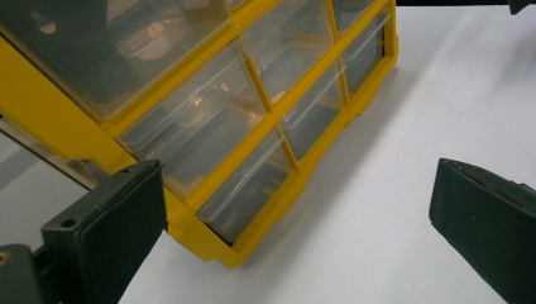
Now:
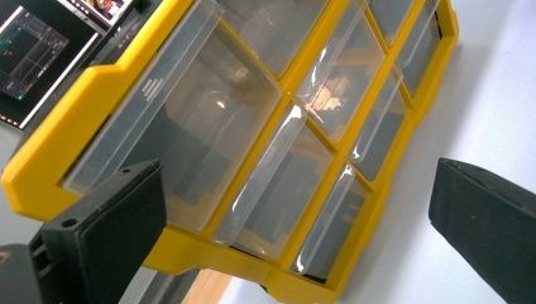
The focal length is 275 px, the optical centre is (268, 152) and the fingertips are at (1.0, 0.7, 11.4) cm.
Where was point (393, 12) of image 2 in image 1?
[348, 10]
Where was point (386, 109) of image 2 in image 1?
[324, 91]
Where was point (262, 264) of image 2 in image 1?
[167, 192]
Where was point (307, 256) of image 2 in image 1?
[214, 209]
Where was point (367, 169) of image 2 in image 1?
[296, 145]
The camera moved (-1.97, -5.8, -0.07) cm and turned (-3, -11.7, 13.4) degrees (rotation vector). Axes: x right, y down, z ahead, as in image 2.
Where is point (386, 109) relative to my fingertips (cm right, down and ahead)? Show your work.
Same point in image 1: (324, 91)
Lens distortion: small
Without the rotation = (324, 91) rotated by (3, 11.7, -13.4) degrees = (368, 52)
Shift in y = 52 − 109 = -57 px
Pixels from centre = 52 − 152 = -100 px
Depth = (focal length × move down − pixels from centre × move ahead) ÷ shift = (275 × (-5.8) − (-100) × (-0.07)) ÷ (-57) = (-1595 − 7) ÷ (-57) = -1602 ÷ (-57) = 28.1 cm
Right of the camera = (x − centre x) × depth ÷ focal length = (386 − 268) × 28.1 ÷ 275 = 12.1 cm
Down from the camera = (y − centre y) × depth ÷ focal length = (109 − 152) × 28.1 ÷ 275 = -4.4 cm
From the fingertips = (right, down, depth) − fingertips = (12.1, -4.4, 28.1) − (1.0, 0.7, 11.4) = (11.1, -5.1, 16.7) cm
Between the fingers? no
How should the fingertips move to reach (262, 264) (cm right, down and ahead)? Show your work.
Same point in image 1: (167, 192)
Lens distortion: small
Without the rotation = (167, 192) rotated by (3, 11.7, -13.4) degrees = (237, 191)
Shift in y = 191 − 264 = -73 px
Pixels from centre = 191 − 152 = 39 px
Depth = (focal length × move down − pixels from centre × move ahead) ÷ shift = (275 × (-5.8) − 39 × (-0.07)) ÷ (-73) = (-1595 − (-2.73)) ÷ (-73) = -1592.27 ÷ (-73) = 21.8 cm
Right of the camera = (x − centre x) × depth ÷ focal length = (262 − 268) × 21.8 ÷ 275 = -0.5 cm
Down from the camera = (y − centre y) × depth ÷ focal length = (264 − 152) × 21.8 ÷ 275 = 8.9 cm
From the fingertips = (right, down, depth) − fingertips = (-0.5, 8.9, 21.8) − (1.0, 0.7, 11.4) = (-1.5, 8.2, 10.4) cm
Between the fingers? no
